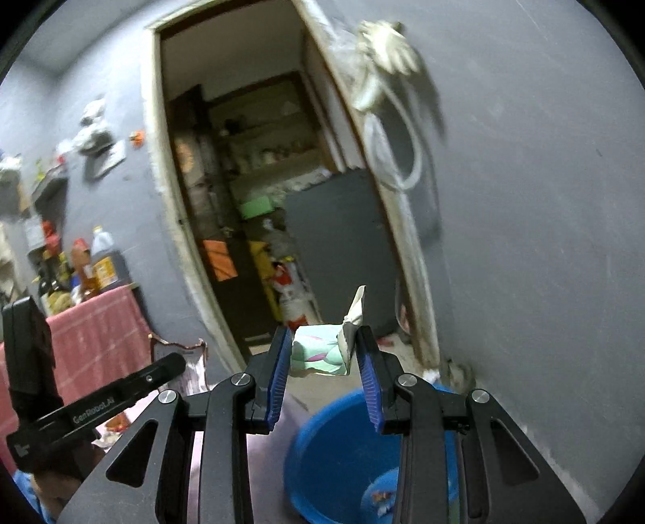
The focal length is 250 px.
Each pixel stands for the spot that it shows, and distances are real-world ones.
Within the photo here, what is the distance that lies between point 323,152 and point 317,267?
1166mm

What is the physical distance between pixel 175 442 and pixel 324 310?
1142 millimetres

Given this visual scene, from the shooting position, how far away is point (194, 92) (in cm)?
133.5

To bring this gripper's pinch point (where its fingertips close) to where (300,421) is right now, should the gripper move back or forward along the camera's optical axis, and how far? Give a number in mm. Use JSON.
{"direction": "forward", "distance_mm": 221}

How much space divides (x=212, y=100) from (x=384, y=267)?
205.1 centimetres

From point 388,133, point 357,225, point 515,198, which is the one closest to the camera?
point 515,198

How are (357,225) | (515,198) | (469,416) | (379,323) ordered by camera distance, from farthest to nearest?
(379,323) > (357,225) > (515,198) > (469,416)

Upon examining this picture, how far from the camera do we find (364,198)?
1.123m

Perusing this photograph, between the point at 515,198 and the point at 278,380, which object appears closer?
the point at 278,380

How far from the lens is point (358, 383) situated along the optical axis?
100.6 centimetres

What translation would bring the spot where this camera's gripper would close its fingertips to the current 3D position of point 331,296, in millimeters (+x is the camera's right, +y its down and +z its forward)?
(54, 95, 1040)

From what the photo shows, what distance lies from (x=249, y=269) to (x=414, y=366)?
1.156 m

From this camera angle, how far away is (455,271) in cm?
73.3

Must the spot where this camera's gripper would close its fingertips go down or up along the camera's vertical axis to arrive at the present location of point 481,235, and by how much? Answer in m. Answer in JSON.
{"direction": "up", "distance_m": 0.124}

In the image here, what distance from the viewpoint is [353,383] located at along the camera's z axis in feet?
3.333

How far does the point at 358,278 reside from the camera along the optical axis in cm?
117.0

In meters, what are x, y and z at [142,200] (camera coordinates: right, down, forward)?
(-0.621, -0.240, 0.680)

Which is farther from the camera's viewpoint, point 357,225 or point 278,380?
point 357,225

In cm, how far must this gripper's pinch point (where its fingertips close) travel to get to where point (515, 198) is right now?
50.4

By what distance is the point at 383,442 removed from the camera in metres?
0.391

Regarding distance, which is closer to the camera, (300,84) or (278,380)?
(278,380)

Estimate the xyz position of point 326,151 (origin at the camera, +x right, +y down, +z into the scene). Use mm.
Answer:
(54, -940, 1832)

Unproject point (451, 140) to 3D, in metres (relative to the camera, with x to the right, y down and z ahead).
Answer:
(0.337, -0.330, 0.510)

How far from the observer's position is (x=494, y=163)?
399 millimetres

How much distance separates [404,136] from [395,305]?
817mm

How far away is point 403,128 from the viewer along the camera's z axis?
667 mm

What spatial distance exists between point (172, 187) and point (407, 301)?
3.121ft
